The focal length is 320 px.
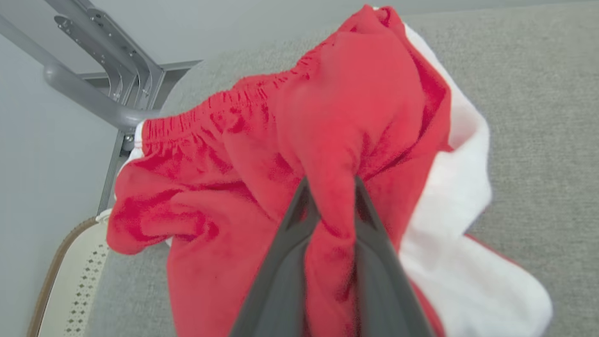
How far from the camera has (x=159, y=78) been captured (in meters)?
0.710

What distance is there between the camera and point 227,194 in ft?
0.568

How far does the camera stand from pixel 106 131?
61.6cm

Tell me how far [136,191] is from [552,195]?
0.734 ft

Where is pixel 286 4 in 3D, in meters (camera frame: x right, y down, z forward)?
(-0.023, -0.280, 0.531)

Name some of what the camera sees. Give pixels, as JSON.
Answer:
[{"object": "garment", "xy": [372, 94]}]

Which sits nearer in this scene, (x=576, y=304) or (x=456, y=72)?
(x=576, y=304)

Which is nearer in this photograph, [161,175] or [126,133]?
[161,175]

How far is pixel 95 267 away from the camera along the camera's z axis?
522 mm

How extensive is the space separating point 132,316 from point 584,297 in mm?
233

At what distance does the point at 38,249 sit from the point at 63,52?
0.344 meters

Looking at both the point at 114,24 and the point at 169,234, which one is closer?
the point at 169,234

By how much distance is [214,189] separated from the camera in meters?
0.184

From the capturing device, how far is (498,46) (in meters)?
0.194

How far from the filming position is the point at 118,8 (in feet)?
1.891

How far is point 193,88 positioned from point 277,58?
77mm

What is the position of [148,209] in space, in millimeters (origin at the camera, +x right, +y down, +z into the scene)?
(-88, 24, 188)

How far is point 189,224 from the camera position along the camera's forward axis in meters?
0.173
